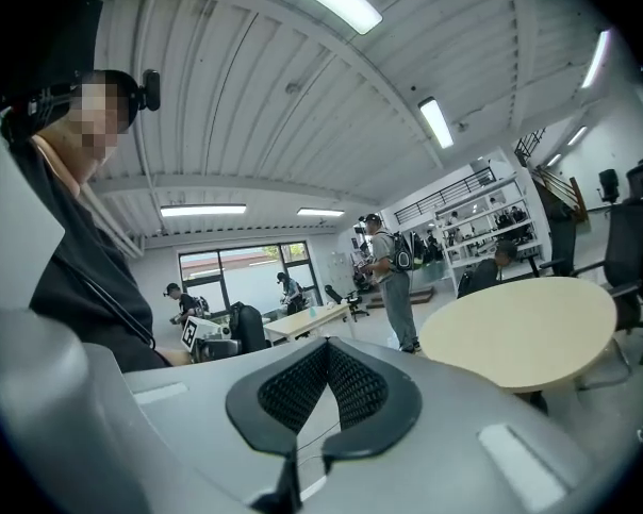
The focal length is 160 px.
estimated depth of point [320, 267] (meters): 4.97
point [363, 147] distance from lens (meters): 2.19
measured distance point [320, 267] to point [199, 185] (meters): 3.81
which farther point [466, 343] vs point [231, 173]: point [231, 173]
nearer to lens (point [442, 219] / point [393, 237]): point [393, 237]
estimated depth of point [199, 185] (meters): 1.74
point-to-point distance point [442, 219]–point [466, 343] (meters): 3.22
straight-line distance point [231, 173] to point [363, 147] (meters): 2.00
